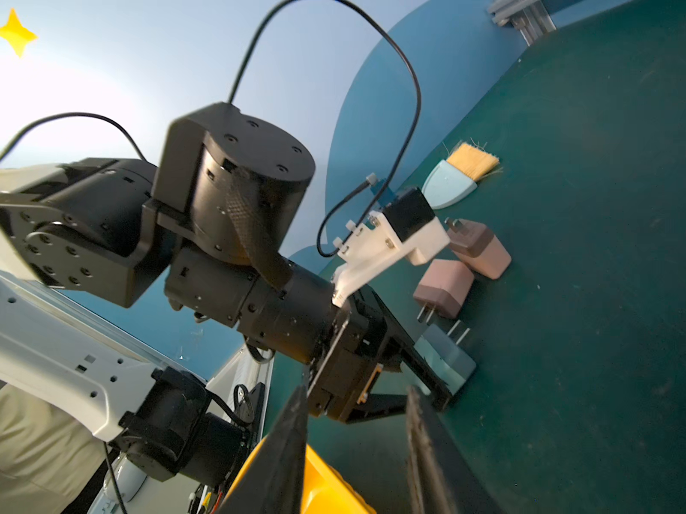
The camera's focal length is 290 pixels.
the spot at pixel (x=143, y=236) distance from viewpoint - 165 millimeters.
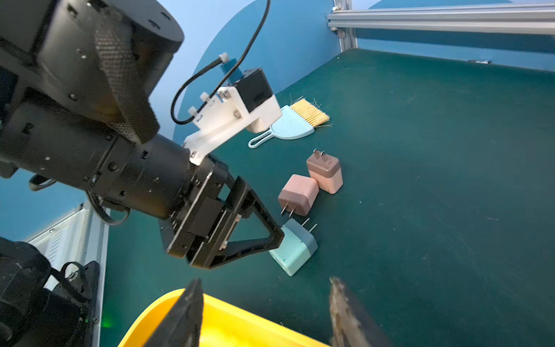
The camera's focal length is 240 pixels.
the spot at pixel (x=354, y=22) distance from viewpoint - 626 millimeters.
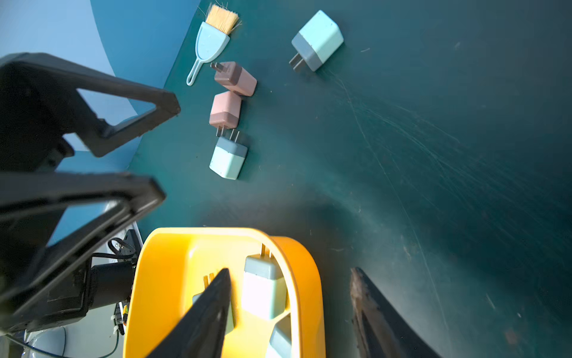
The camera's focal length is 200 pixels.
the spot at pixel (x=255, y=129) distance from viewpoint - 279 millimeters.
